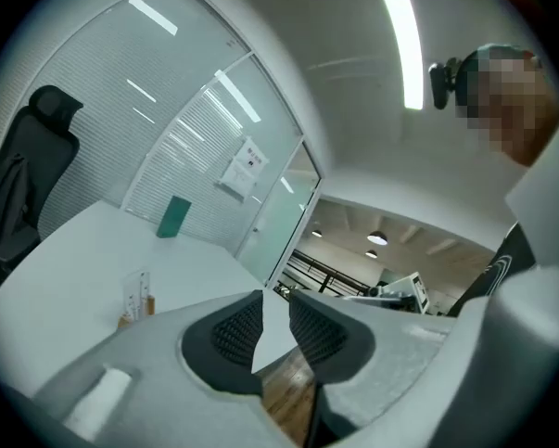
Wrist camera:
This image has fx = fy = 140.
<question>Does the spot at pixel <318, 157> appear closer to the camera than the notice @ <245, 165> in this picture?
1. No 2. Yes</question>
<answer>1</answer>
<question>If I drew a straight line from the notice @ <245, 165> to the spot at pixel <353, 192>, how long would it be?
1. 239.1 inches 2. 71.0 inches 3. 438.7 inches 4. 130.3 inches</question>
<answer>2</answer>
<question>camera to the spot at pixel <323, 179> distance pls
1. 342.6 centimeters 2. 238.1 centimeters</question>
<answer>2</answer>
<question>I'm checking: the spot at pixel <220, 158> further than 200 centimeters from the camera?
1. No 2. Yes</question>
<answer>1</answer>
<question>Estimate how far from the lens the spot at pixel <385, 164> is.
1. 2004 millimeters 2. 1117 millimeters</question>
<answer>1</answer>
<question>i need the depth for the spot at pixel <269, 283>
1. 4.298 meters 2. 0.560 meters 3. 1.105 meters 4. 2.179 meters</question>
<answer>4</answer>
